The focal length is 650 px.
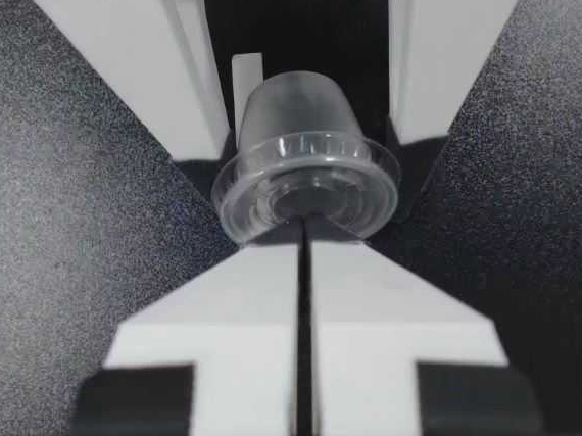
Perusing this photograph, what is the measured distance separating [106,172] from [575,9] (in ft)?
0.47

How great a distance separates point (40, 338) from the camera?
17.8 cm

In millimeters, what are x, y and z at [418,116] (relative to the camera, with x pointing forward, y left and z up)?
(123, -24, 19)

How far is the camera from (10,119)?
0.19 meters

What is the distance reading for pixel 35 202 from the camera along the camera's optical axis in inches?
7.25

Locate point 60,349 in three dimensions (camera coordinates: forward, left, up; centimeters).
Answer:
(17.7, 6.3, -3.6)

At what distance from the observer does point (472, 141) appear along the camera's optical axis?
181mm

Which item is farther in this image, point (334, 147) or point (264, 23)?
point (264, 23)

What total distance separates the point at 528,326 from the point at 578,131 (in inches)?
2.21

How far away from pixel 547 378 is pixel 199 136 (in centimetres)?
11.1

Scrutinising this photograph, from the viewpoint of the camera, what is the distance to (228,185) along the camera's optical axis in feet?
0.41

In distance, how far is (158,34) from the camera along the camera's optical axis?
0.341 feet

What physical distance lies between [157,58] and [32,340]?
0.10 meters

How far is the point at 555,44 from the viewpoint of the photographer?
0.604ft

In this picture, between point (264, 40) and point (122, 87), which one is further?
point (264, 40)

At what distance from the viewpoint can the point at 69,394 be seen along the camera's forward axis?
17.6 centimetres

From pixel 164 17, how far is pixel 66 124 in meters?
0.10

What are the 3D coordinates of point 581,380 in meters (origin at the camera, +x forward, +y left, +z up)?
(0.169, -0.076, -0.042)

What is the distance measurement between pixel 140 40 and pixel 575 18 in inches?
5.34

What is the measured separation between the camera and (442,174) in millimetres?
180
